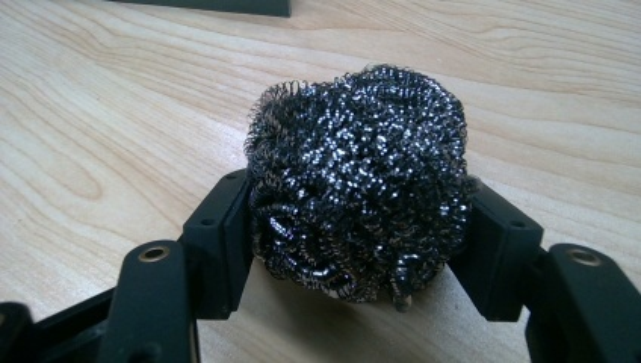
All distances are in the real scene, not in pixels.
distance from pixel (40, 265) to pixel (434, 96) ... 13.2 cm.
distance camera to pixel (40, 265) ... 10.8 cm.
straight-line distance pixel (363, 40) to pixel (490, 203) ... 10.7 cm.
camera-to-pixel (147, 85) distance ... 14.3 cm.
pixel (127, 162) depth estimate ... 12.5 cm.
lens-to-pixel (434, 96) distance ... 7.6 cm.
further back: pixel (363, 40) or pixel (490, 203) ... Pixel (363, 40).
est. distance pixel (210, 162) to pixel (147, 85) ... 5.2 cm.
